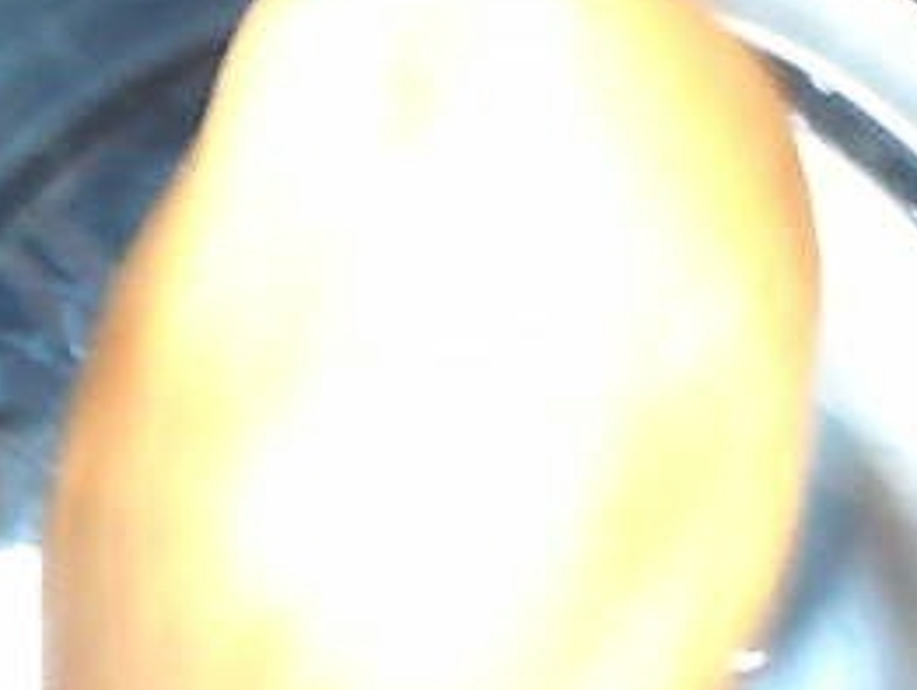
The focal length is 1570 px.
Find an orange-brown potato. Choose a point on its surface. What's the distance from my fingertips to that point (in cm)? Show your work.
Where the fingertips would meet: pixel (474, 518), depth ≈ 12.3 cm
Orange-brown potato: pixel (435, 425), depth ≈ 11.3 cm
Forward = object depth − fingertip depth = 11.3 − 12.3 = -1.0 cm
Right of the fingertips ≈ -0.3 cm
Down from the fingertips ≈ -0.9 cm
Straight-line distance = √(forward² + right² + down²) = √((-1.0)² + (-0.3)² + (-0.9)²) = 1.4 cm
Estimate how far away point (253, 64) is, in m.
0.13
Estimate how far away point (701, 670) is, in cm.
11.3
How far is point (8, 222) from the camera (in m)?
0.17
